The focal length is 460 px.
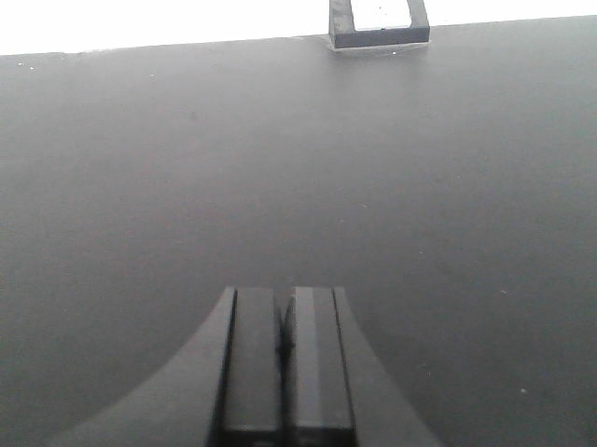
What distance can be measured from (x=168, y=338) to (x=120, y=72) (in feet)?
1.739

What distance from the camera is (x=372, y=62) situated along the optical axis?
0.688m

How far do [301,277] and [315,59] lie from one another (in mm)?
466

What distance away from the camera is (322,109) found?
0.548m

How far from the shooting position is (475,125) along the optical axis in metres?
0.479

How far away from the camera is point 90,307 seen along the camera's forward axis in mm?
317

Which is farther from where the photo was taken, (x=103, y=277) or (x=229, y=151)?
(x=229, y=151)

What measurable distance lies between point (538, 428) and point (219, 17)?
30.62 inches

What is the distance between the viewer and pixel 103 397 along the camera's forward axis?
243mm

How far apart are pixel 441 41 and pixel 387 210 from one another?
508 mm

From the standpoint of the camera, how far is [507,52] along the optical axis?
68.4 centimetres

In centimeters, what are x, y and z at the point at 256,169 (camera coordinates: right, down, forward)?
(-2.9, -3.2, 43.9)

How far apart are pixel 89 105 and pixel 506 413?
0.589 metres

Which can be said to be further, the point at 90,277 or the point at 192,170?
the point at 192,170

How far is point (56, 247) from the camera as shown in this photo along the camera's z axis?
1.247ft

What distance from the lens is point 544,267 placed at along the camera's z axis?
0.324 metres

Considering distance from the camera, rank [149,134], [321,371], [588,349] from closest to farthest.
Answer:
[321,371] < [588,349] < [149,134]

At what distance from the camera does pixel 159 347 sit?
27.8cm

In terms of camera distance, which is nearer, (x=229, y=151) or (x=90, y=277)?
(x=90, y=277)

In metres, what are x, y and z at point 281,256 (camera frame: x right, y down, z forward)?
(-0.005, 0.039, 0.339)

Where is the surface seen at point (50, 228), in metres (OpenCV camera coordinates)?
(-0.207, 0.022, 0.406)

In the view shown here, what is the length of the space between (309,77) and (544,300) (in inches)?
17.52

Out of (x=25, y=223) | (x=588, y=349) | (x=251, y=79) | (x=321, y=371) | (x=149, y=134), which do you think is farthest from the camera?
(x=251, y=79)
